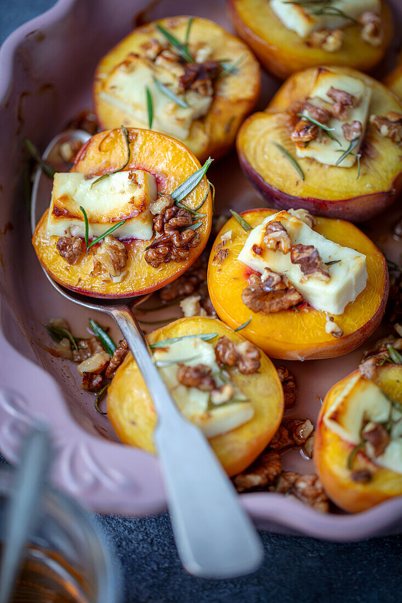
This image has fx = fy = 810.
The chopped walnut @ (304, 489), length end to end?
0.022 m end to end.
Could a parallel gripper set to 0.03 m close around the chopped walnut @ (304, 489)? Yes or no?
Yes
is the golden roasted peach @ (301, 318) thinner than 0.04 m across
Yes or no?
No
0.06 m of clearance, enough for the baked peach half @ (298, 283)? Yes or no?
No
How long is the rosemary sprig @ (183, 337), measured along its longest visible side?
Looks like 0.028 m.
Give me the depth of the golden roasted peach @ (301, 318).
Looks like 0.336 m.
